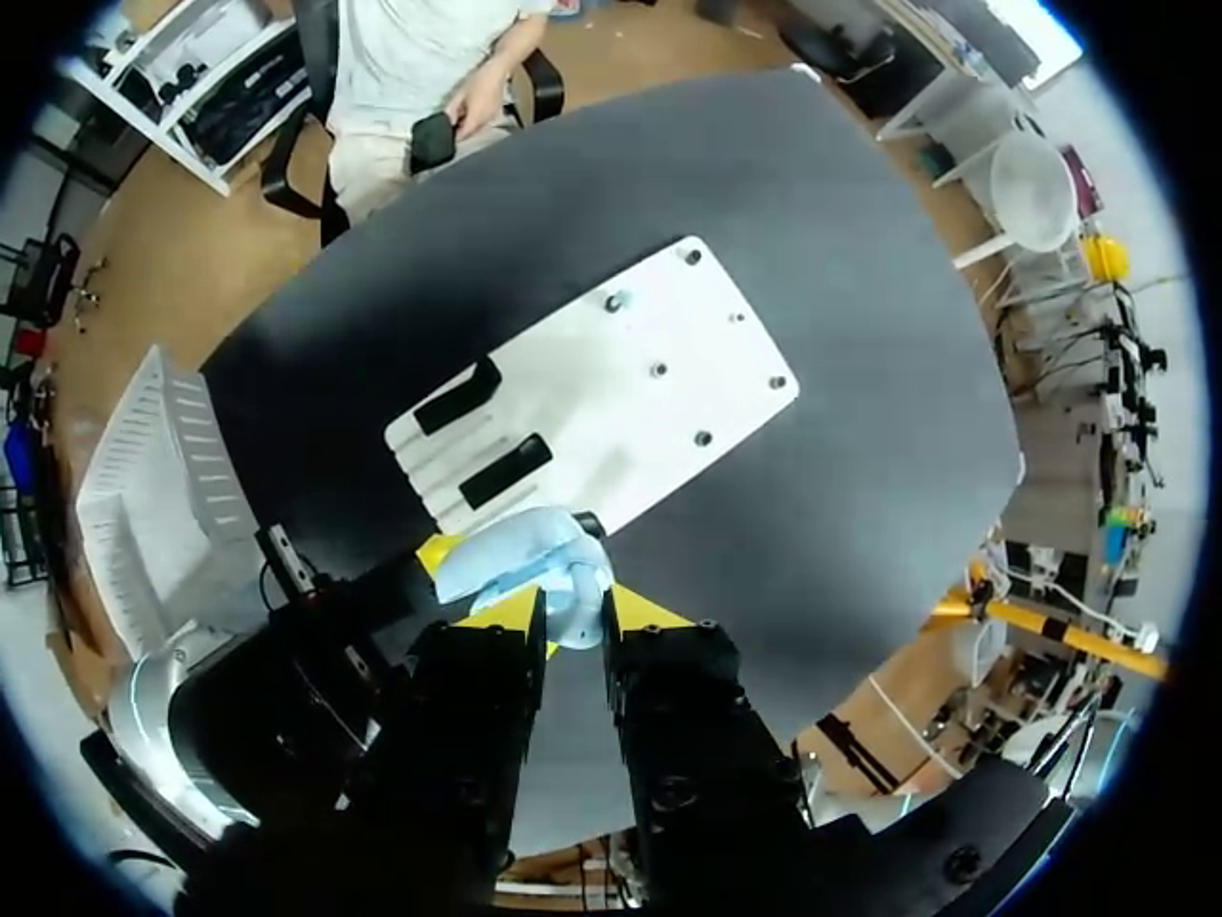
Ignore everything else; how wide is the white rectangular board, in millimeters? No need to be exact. 159 millimetres.
